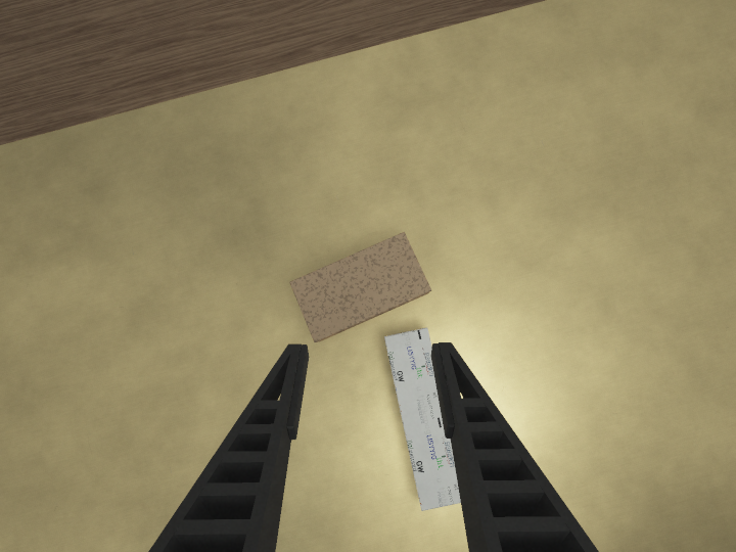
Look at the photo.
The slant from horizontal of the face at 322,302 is 0°.
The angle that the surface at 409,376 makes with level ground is 0°.
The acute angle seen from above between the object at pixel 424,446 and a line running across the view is 78°.
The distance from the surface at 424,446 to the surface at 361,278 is 160 mm.
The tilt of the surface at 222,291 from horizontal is 0°.
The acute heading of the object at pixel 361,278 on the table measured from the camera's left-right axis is 24°.
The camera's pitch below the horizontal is 81°.
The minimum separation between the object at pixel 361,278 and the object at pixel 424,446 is 21 mm.
